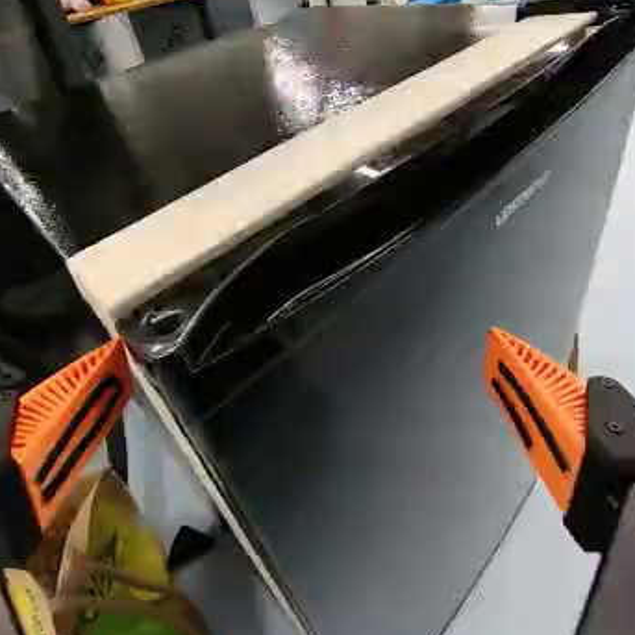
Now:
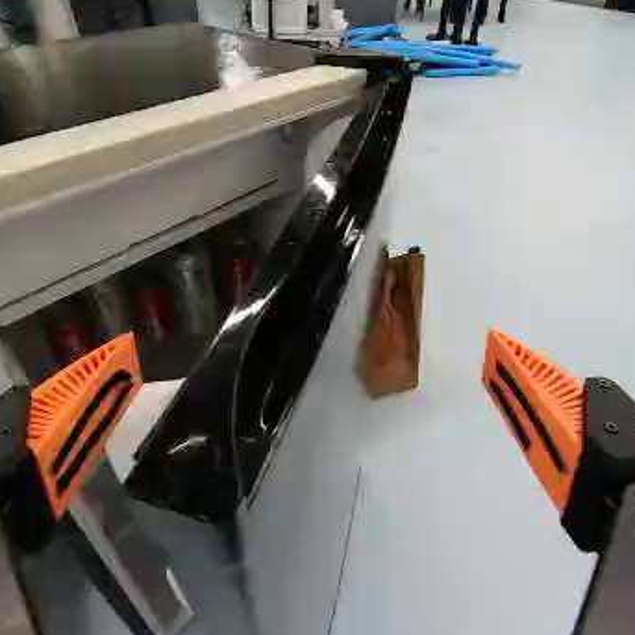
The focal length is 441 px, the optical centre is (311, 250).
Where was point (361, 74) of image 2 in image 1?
[594, 17]
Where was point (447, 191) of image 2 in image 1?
hidden
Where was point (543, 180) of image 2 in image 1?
out of view
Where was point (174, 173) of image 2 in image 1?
hidden
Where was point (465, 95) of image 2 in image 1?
hidden
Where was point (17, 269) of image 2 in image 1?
hidden
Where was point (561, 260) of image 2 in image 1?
out of view
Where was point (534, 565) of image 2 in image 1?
out of view
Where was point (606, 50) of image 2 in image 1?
out of view
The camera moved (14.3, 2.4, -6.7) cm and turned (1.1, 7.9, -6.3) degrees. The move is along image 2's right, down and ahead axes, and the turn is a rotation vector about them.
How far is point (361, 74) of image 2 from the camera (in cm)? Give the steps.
In image 1: (594, 17)
Lens distortion: small
With the camera's turn undone = (594, 17) rotated by (-1.1, -7.9, 6.3) degrees = (533, 71)
Shift in x = 533 - 361 = 172 px
Pixels from centre = 533 - 311 = 222 px
Depth = (focal length × move right - pixels from centre × move ahead) / shift = (441 × 14.3 - 222 × (-6.7)) / 172 = (6306.3 - (-1487.4)) / 172 = 7793.7 / 172 = 45.3 cm
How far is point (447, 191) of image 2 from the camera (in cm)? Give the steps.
In image 1: hidden, so can't triangulate
Depth by eye ≈ 188.9 cm
